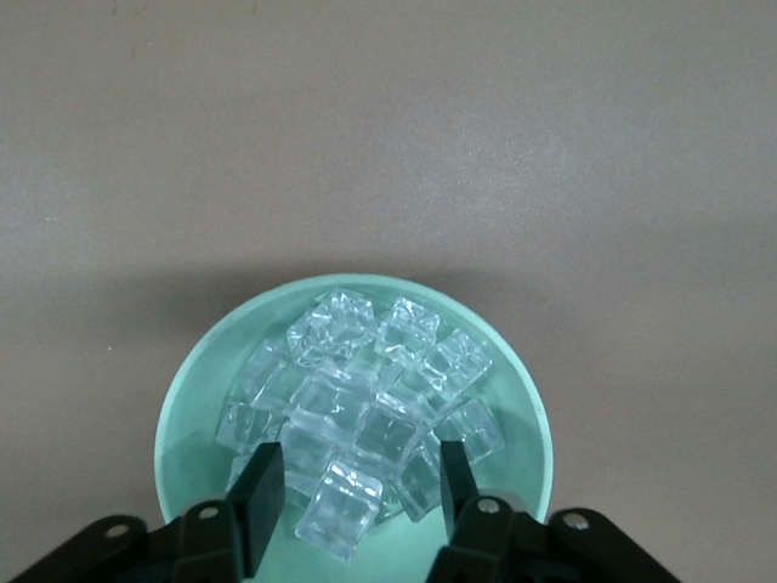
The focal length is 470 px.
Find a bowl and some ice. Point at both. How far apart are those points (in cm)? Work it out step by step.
Bowl: pixel (397, 552), depth ≈ 18.7 cm
Ice: pixel (344, 507), depth ≈ 18.0 cm
Gap in the image plane ≈ 3.0 cm
Depth gap = 18.7 − 18.0 = 0.7 cm
Total distance = √(gap in the image plane² + depth gap²) = √(3.0² + 0.7²) = 3.1 cm
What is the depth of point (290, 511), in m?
0.19
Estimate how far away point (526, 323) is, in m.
0.21
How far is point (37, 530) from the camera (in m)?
0.22
